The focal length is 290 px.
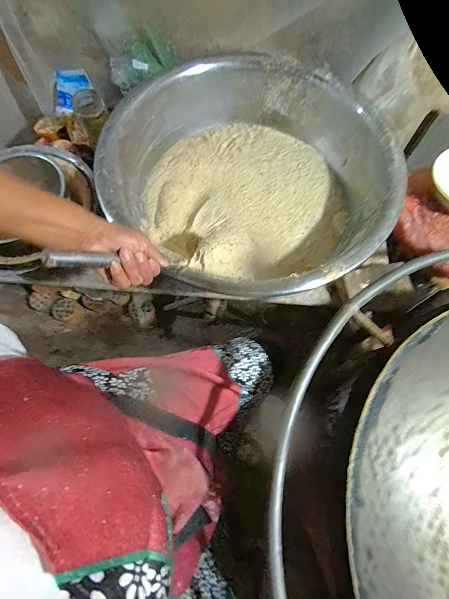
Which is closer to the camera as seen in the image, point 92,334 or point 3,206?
point 3,206

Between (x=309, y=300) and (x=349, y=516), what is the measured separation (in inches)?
16.38

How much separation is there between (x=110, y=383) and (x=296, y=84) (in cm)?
77.2

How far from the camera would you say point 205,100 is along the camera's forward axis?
0.718 metres

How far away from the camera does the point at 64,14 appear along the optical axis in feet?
2.497

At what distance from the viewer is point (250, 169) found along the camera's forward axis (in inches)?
29.07

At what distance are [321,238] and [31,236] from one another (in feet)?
1.824

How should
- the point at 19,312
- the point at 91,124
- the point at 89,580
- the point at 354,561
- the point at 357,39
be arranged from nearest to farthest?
the point at 89,580 < the point at 354,561 < the point at 357,39 < the point at 91,124 < the point at 19,312

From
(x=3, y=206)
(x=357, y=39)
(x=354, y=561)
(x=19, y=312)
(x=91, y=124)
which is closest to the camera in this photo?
(x=3, y=206)

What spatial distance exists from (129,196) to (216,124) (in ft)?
1.082

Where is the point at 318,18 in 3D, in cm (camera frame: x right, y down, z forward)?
(20.1, -60.0, 62.5)

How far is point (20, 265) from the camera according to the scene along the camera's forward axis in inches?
22.61

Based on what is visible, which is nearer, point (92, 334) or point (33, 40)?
point (33, 40)

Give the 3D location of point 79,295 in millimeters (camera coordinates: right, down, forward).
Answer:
(-621, -16, 1253)

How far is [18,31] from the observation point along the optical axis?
760 millimetres

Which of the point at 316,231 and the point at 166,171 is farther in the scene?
the point at 166,171

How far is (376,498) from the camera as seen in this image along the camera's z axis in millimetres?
354

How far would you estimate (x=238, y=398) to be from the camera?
553 mm

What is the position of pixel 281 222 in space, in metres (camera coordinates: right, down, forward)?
(0.134, -0.181, 0.685)

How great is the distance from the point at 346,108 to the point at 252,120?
9.43 inches

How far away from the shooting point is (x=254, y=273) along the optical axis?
0.633 m

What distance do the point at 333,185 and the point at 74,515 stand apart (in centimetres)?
77.7

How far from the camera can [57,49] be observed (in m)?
0.823
